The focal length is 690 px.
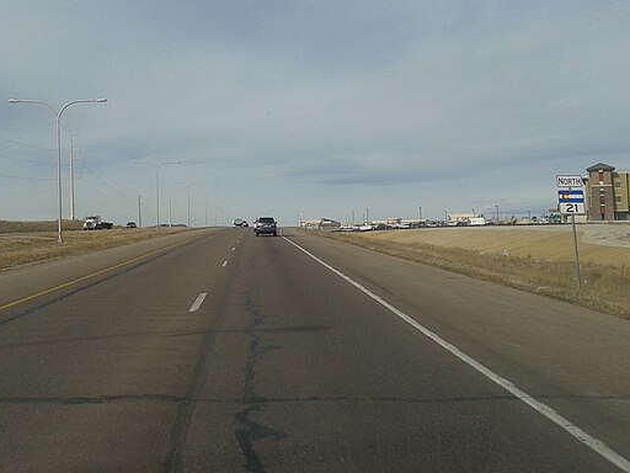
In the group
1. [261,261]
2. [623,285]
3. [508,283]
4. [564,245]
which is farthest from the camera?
[564,245]

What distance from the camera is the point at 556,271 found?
102 ft

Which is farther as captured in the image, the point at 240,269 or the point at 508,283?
the point at 240,269

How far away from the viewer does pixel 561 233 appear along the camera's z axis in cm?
4812

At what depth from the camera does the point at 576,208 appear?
19.5 metres

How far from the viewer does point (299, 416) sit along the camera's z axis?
669 centimetres

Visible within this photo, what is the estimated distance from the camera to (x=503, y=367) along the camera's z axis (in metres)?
8.95

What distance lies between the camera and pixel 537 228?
61.7 metres

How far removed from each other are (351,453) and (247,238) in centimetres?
5817

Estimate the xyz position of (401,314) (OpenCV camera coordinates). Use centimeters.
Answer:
(171, 155, 1368)

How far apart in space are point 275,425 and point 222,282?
14.4 m

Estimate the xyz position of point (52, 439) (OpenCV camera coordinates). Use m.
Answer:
(-2.33, 1.80, 5.99)

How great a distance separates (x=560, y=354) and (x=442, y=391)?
299cm

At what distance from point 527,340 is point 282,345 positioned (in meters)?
3.85

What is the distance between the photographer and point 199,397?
738cm

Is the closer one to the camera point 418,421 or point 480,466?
point 480,466

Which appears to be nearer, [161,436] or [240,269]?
[161,436]

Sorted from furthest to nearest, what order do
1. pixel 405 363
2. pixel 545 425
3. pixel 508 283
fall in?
pixel 508 283
pixel 405 363
pixel 545 425

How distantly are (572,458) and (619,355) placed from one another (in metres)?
4.76

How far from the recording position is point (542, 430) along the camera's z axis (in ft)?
20.9

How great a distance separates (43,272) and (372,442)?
2184 cm

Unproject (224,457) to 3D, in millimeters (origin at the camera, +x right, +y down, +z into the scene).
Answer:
(-733, 1790, 5539)

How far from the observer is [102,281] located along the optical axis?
20945 millimetres
